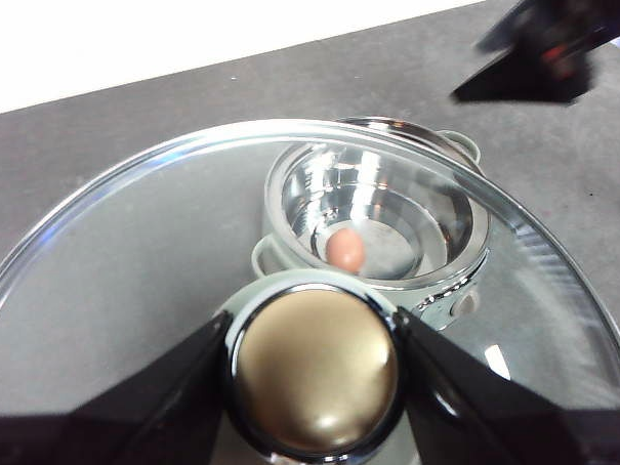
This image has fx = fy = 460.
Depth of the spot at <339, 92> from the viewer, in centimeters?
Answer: Roughly 79.3 cm from the viewpoint.
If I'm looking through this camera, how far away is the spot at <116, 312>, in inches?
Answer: About 19.8 in from the camera.
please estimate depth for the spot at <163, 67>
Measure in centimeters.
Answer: 78.6 cm or so.
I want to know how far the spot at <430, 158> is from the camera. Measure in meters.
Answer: Close to 0.214 m.
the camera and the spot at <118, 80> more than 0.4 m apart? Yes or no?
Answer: yes
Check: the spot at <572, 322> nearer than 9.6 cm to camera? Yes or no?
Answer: no
